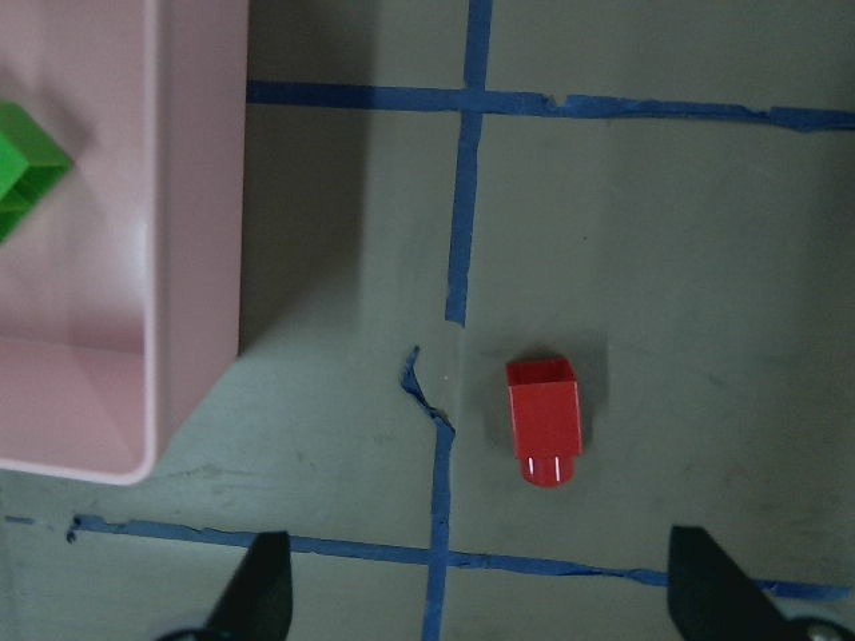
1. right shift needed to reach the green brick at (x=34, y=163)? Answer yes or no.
No
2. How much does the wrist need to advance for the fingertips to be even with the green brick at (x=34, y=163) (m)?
0.120
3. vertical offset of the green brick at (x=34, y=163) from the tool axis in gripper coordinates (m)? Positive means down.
-0.113
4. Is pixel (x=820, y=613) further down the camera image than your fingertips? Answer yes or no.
Yes
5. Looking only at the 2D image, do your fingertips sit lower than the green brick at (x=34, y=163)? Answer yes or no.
Yes
